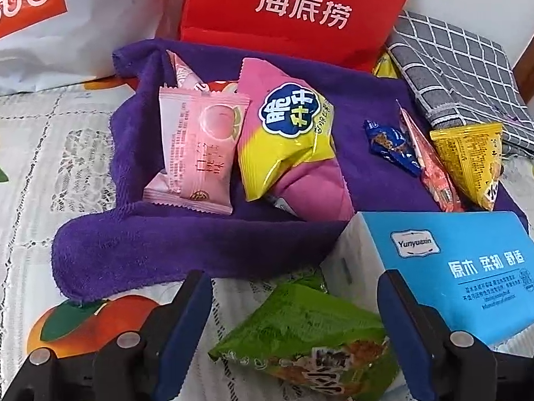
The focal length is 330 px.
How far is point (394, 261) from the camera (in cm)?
14.2
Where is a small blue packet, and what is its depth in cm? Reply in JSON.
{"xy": [390, 146], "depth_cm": 29.1}
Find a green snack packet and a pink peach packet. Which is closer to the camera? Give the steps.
Green snack packet: at (311, 343), depth ~ 12.1 cm
Pink peach packet: at (195, 148), depth ~ 17.1 cm
Depths: 12.1 < 17.1
Closer: green snack packet
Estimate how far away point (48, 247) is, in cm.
14.4
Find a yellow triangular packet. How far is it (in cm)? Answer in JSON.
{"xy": [474, 154], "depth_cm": 24.6}
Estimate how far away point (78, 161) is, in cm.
18.8
